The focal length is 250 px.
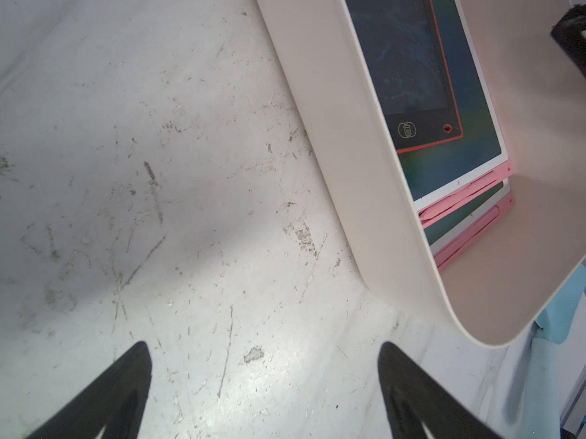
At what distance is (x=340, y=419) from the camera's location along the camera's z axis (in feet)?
0.64

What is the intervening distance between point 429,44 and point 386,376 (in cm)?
25.7

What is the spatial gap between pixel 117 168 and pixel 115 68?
5.9 cm

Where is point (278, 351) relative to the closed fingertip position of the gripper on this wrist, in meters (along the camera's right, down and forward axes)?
(-0.002, 0.039, 0.081)

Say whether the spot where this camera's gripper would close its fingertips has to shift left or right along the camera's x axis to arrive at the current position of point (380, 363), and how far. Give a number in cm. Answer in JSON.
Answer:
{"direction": "right", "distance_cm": 4.2}

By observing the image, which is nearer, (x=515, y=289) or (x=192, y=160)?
(x=192, y=160)

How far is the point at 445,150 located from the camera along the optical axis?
0.772 feet

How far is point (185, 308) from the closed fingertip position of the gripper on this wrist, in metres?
0.08

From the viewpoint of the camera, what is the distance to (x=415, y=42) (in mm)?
222

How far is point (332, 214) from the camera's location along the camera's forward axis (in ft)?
0.67

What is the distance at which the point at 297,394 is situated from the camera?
18.0cm

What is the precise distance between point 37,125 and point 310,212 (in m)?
0.17

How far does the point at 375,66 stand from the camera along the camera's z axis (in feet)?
0.65

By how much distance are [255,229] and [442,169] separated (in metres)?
0.18

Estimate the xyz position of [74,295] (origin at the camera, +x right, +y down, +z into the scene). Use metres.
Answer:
(-0.121, 0.039, 0.125)

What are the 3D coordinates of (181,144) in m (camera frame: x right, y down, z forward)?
(-0.074, -0.046, 0.155)

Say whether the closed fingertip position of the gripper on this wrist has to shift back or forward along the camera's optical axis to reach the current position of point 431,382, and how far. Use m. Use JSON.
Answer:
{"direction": "back", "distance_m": 0.018}

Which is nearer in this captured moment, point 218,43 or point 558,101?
point 218,43

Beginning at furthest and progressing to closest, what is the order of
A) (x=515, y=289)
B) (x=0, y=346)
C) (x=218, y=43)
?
1. (x=515, y=289)
2. (x=218, y=43)
3. (x=0, y=346)

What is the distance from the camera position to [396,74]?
8.17 inches

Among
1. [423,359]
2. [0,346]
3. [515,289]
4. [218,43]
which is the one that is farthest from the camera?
[423,359]

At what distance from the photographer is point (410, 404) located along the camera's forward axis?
80mm

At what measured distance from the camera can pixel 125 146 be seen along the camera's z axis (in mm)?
140

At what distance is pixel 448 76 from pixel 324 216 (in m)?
0.17

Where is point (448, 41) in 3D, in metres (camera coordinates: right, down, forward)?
(0.145, -0.157, 0.245)

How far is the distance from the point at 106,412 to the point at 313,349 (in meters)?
0.15

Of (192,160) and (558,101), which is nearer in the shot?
(192,160)
